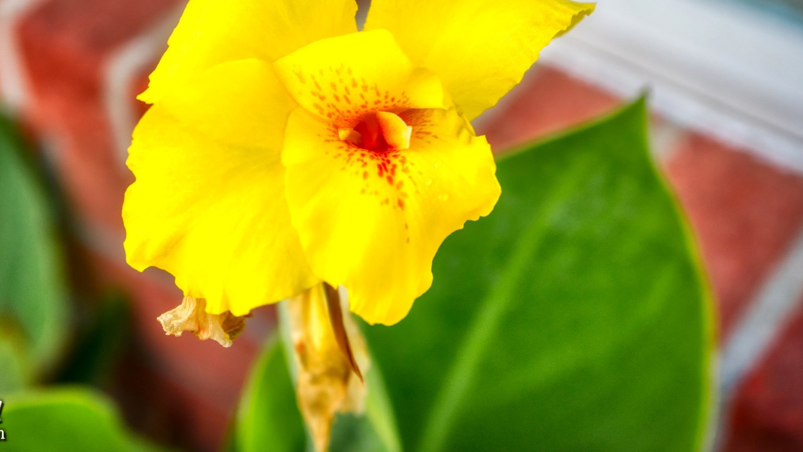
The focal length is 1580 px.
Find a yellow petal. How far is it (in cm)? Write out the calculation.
Position in the image: (216, 192)
Opposite edges: (209, 69), (224, 311)
Apparent size = √((224 - 209)² + (311 - 69)²) = 242 px
True size ≈ 4.7 cm
Depth = focal length × true size / apparent size = 1580 × 4.7 / 242 = 30.7 cm
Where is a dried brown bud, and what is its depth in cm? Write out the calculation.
Position in the image: (202, 322)
Opposite edges: (159, 315), (242, 329)
Apparent size = √((242 - 159)² + (329 - 315)²) = 84 px
True size ≈ 1.8 cm
Depth = focal length × true size / apparent size = 1580 × 1.8 / 84 = 33.9 cm
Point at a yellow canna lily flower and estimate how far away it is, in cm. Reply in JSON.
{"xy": [325, 122], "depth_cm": 32.0}
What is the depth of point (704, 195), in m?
0.498
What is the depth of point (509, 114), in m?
0.527
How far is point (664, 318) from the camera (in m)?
0.410
